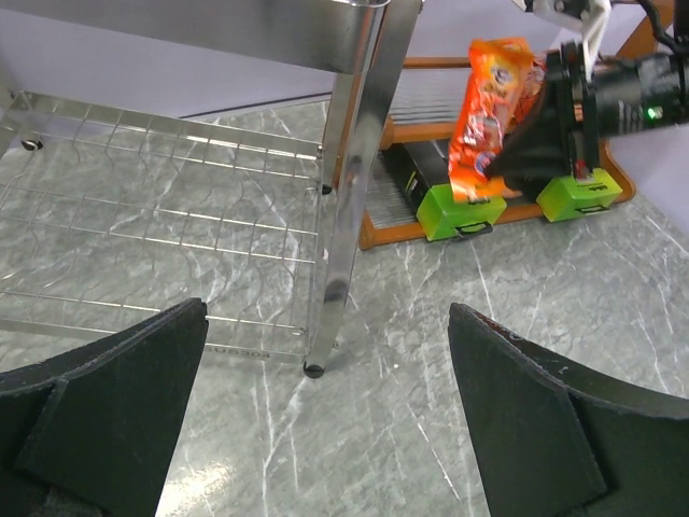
Tell me the distance between the camera and the orange pack at 501,61. [mm]
430 mm

Does the orange pack at 501,61 sit on the left-hand side of the gripper in this picture? True or false?
false

